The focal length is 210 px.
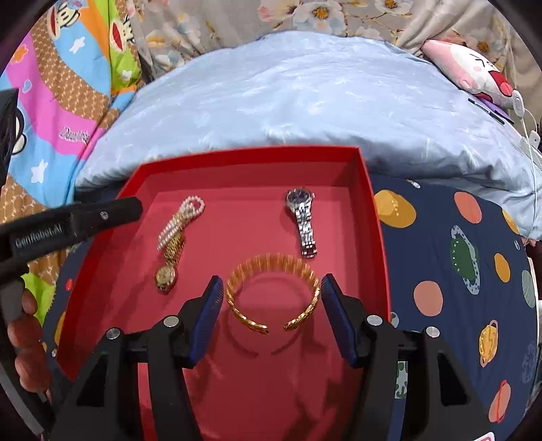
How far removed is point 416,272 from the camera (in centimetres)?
13.8

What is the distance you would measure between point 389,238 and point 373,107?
0.197 m

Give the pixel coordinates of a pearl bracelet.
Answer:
(181, 219)

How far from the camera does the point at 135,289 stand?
6.52 inches

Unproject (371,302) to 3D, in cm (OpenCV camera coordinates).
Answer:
(6.0, 4.5, 11.1)

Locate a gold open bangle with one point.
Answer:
(273, 295)

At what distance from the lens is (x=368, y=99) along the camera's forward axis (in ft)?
0.816

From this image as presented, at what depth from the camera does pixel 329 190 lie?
197 millimetres

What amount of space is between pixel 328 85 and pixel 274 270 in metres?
0.323

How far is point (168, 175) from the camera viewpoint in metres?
0.214

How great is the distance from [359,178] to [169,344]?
0.544ft

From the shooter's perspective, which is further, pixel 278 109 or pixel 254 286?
pixel 278 109

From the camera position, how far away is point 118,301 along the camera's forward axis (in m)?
0.160

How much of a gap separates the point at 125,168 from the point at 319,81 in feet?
1.165

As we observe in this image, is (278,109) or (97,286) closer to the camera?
(97,286)

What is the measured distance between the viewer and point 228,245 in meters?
0.181

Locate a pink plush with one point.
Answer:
[474,75]

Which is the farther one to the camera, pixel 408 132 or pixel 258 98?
pixel 258 98

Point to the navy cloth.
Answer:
(457, 271)

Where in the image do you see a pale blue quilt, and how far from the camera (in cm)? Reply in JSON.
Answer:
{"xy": [305, 98], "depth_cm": 25.9}

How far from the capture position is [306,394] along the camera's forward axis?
10.4 cm

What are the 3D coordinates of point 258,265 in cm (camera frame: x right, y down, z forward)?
(-1.0, 2.8, 15.6)

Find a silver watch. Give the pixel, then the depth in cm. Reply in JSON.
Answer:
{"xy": [303, 221], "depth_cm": 16.7}
